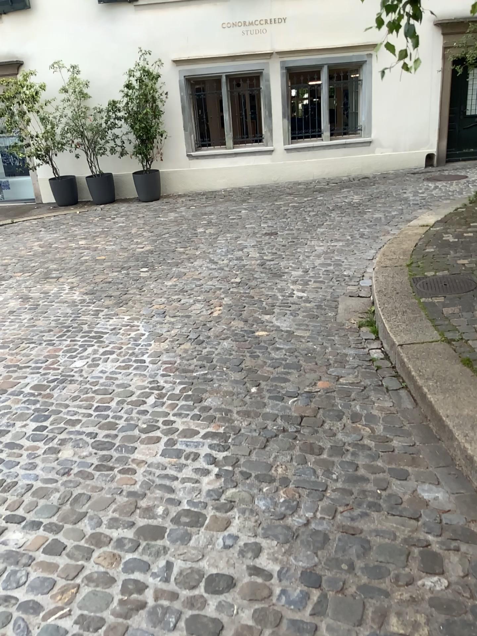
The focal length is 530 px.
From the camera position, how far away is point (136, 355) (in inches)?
148

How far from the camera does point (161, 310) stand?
4.58 metres

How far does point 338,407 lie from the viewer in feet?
9.45

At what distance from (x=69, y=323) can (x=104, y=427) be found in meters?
1.83

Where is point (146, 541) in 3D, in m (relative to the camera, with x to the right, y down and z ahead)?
(-0.35, 0.89, 2.05)

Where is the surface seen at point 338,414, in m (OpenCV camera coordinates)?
(0.53, 0.55, 2.81)

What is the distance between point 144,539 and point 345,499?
82cm

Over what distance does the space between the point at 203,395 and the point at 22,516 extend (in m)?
1.19

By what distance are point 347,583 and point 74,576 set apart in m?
0.98

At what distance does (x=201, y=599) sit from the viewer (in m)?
1.77

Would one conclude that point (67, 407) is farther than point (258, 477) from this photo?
Yes

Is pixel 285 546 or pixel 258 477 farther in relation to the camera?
pixel 258 477

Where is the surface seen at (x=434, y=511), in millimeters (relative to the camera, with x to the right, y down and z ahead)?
(768, 782, 2057)

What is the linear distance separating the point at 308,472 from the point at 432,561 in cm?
65

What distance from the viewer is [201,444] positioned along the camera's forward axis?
263cm

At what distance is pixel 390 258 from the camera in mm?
4941

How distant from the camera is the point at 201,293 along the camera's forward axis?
4.93 metres

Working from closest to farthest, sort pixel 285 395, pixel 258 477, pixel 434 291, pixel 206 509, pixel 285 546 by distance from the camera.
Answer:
1. pixel 285 546
2. pixel 206 509
3. pixel 258 477
4. pixel 285 395
5. pixel 434 291

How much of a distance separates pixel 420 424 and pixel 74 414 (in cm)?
190

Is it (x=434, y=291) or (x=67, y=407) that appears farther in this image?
(x=434, y=291)

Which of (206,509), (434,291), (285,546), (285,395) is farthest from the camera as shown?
(434,291)

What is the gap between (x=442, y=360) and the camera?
9.88ft

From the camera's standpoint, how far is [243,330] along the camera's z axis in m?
4.02
